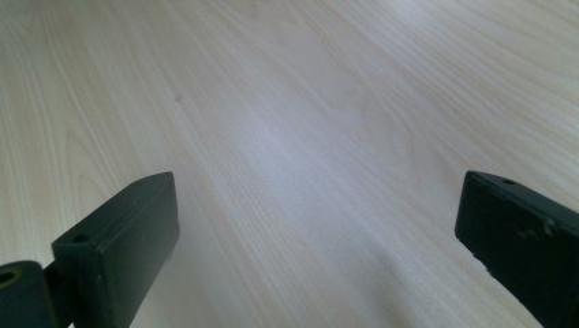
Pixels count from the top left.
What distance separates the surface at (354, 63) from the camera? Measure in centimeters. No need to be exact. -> 21 centimeters.
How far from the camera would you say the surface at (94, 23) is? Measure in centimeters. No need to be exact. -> 26 centimeters.
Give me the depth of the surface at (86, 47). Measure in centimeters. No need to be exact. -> 25 centimeters.
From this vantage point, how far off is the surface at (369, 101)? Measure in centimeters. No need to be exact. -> 20 centimeters.
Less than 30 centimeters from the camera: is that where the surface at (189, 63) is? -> Yes.
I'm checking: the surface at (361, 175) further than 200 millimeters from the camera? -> No.
